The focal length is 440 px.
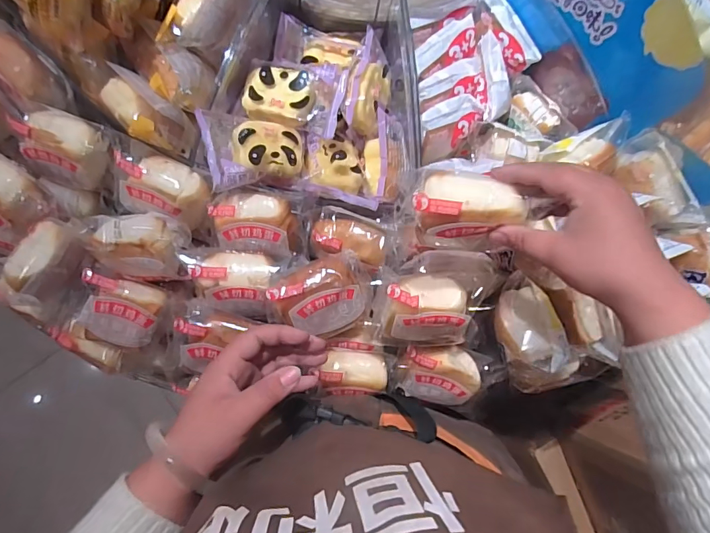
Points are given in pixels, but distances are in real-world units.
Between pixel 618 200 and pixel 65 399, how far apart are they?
151.4 centimetres

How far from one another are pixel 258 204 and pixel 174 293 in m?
0.158

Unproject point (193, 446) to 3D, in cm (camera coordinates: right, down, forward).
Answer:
(-12.3, 13.6, 33.8)

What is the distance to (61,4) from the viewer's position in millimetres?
407

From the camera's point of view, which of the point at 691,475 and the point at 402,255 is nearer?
the point at 691,475

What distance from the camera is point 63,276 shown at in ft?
1.585

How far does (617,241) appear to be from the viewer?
1.000ft

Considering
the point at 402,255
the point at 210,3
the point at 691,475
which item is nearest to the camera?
the point at 691,475

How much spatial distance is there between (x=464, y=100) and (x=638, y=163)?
0.206 metres

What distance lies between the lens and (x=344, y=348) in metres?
0.520

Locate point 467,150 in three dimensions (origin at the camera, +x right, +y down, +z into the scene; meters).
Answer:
(0.149, -0.153, 0.587)

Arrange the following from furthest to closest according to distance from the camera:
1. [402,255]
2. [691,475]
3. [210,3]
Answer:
[402,255] → [210,3] → [691,475]

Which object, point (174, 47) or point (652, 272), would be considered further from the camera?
point (174, 47)

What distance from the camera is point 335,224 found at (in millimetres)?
502

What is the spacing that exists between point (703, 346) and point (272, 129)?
430mm

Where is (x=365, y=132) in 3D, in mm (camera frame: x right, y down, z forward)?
(12, -157, 521)

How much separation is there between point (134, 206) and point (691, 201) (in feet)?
2.024

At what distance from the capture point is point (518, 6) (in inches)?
21.32

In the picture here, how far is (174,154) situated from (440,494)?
425 millimetres

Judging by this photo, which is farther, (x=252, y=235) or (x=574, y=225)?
(x=252, y=235)

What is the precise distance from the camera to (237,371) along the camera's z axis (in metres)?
0.363

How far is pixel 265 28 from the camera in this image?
0.572 m

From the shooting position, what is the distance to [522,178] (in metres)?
0.351
